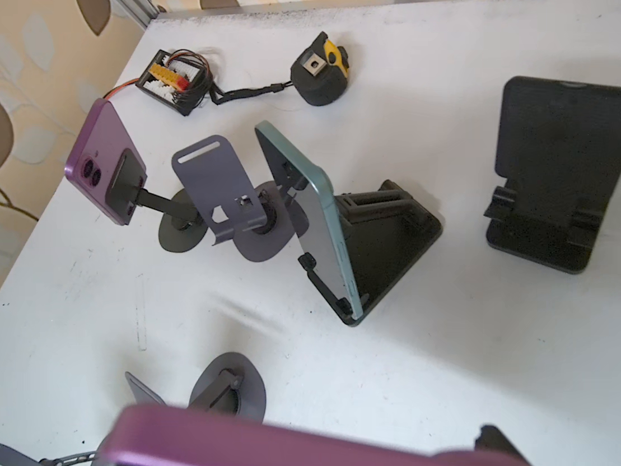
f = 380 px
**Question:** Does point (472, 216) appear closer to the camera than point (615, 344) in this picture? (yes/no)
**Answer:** No.

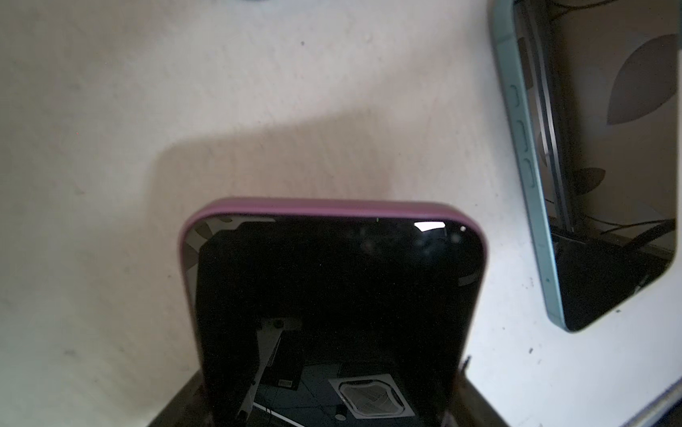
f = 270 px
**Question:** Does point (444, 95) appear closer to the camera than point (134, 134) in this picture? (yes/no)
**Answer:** No.

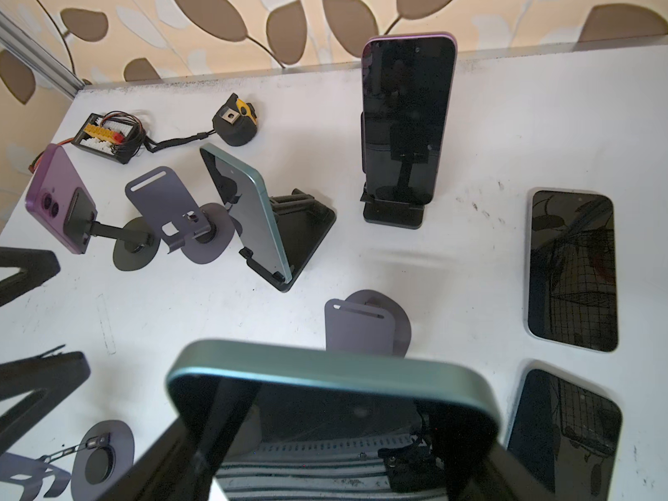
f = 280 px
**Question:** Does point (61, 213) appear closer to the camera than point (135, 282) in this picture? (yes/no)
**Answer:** Yes.

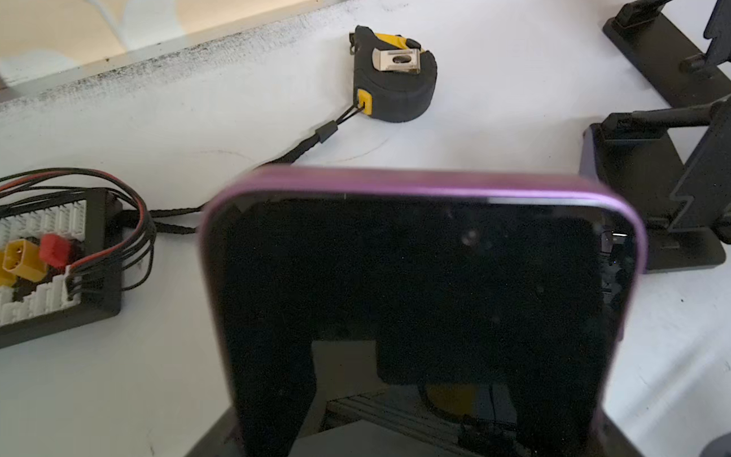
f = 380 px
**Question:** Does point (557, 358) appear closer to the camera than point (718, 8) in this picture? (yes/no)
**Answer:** Yes.

